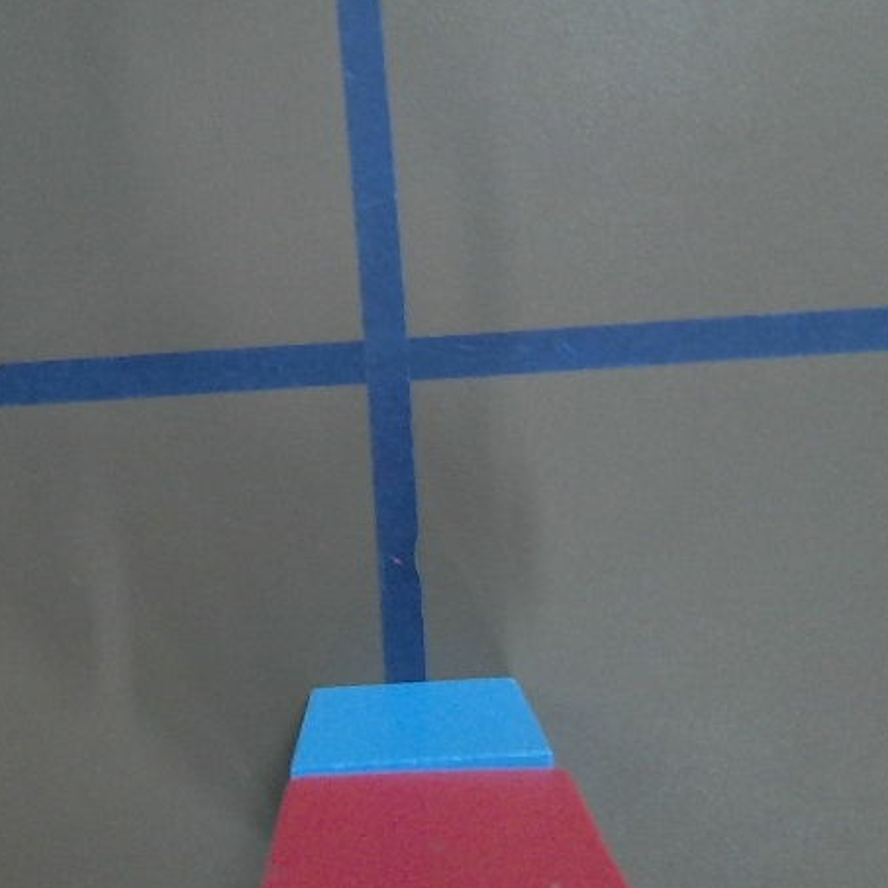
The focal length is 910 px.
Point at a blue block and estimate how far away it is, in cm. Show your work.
Location: (436, 724)
Endpoints: (301, 731), (538, 722)
Span in the image = √((538 − 301)² + (731 − 722)²) = 237 px
Physical span ≈ 4.9 cm
Distance = focal length × physical span ÷ span in the image = 910 × 4.9 ÷ 237 = 18.8 cm
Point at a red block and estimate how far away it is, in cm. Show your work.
Location: (414, 841)
Endpoints: (275, 842), (602, 842)
Span in the image = 602 − 275 = 327 px
Physical span ≈ 5.2 cm
Distance = focal length × physical span ÷ span in the image = 910 × 5.2 ÷ 327 = 14.5 cm
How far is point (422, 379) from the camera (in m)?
0.215
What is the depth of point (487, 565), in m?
0.217
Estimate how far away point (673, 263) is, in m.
0.213
